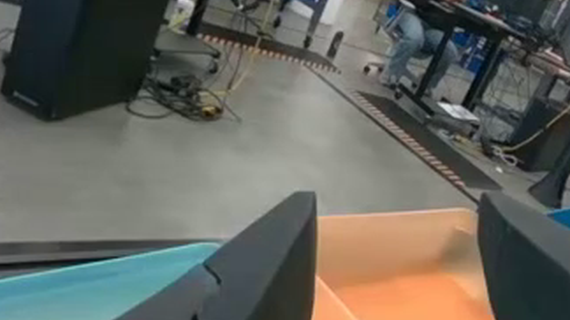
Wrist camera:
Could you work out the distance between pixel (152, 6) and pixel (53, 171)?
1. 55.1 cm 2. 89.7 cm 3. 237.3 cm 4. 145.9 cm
2
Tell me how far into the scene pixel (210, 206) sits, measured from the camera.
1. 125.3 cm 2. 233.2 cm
2
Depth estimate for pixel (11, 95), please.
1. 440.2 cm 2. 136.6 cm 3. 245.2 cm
3
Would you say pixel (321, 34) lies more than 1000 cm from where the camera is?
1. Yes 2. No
2
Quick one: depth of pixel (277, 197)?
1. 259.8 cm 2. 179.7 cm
1
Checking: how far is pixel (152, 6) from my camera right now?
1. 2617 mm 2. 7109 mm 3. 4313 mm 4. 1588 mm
1
